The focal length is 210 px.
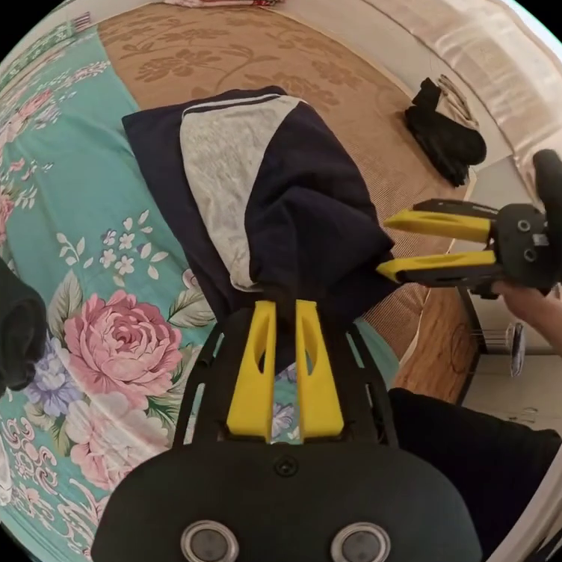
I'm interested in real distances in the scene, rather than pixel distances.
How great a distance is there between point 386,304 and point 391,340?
1.84 inches

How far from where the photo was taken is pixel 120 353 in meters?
0.160

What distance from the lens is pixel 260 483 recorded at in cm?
3.7

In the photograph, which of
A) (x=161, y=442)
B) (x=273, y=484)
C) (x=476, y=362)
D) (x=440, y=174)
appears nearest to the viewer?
(x=273, y=484)

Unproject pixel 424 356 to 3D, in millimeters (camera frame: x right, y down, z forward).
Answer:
(834, 419, 988)

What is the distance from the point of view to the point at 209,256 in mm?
190

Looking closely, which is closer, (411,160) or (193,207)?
(193,207)

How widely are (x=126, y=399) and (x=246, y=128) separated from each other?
32.5 centimetres

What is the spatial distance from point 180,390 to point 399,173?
0.522 metres

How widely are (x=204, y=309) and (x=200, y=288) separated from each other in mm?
21

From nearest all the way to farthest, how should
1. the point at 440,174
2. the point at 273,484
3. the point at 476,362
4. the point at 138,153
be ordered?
the point at 273,484
the point at 138,153
the point at 440,174
the point at 476,362

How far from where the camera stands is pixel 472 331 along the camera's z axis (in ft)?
4.022

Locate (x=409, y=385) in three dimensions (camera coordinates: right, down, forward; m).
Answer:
(0.706, 0.553, 0.921)

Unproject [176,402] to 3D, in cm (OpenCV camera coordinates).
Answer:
(-10.2, 11.3, 16.6)

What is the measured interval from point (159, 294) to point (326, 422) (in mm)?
189

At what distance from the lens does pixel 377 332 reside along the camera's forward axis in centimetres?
23.7

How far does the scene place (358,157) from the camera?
0.337m

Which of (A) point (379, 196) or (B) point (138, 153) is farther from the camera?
(A) point (379, 196)

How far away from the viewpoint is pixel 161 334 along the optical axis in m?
0.178

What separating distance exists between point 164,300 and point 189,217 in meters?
0.084

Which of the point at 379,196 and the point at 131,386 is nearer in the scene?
the point at 131,386

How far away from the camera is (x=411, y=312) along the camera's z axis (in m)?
0.254

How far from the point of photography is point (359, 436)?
5.2cm
